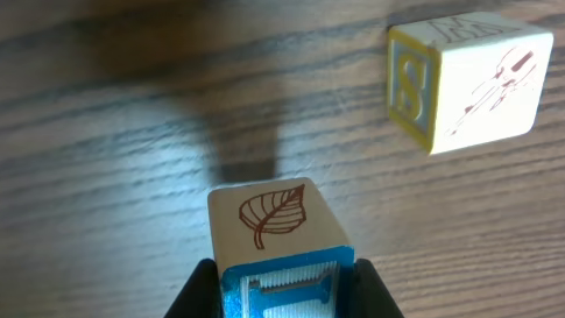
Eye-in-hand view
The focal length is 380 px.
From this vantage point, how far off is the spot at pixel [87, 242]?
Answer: Roughly 13 centimeters
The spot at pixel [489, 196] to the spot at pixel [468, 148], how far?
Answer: Roughly 3 centimeters
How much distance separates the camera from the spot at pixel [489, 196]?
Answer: Roughly 16 centimeters
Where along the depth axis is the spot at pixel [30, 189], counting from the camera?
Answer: Roughly 12 centimeters
